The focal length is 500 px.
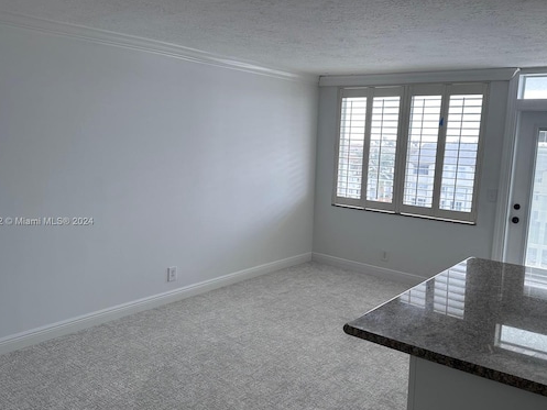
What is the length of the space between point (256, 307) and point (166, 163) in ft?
4.97

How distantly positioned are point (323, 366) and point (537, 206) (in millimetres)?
2684

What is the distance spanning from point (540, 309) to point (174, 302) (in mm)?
3404

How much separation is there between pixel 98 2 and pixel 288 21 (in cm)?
109

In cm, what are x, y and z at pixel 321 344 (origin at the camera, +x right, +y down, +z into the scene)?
(37, 106, 378)

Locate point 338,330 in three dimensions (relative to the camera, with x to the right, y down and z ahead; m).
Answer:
(0.53, 1.02, 4.04)

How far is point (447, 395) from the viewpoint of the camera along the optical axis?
1577 millimetres

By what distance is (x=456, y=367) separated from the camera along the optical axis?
1430 millimetres

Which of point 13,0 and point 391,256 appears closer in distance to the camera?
point 13,0

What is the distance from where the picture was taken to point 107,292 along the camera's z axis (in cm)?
416

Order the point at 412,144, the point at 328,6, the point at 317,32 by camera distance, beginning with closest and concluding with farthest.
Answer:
1. the point at 328,6
2. the point at 317,32
3. the point at 412,144

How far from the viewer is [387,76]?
5.41 m

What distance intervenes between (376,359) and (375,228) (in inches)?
92.6

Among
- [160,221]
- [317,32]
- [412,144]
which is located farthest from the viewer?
[412,144]

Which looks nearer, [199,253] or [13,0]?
[13,0]

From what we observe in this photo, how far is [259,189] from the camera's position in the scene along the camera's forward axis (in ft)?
17.8

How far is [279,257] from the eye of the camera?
5.86 metres

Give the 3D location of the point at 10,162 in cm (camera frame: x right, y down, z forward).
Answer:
(-174, -28, 347)

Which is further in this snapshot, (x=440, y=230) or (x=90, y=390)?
(x=440, y=230)

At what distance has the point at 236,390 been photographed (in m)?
3.09

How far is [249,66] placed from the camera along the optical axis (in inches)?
197

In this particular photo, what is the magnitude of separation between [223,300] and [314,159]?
2234 mm

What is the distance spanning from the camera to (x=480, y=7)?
8.37 feet
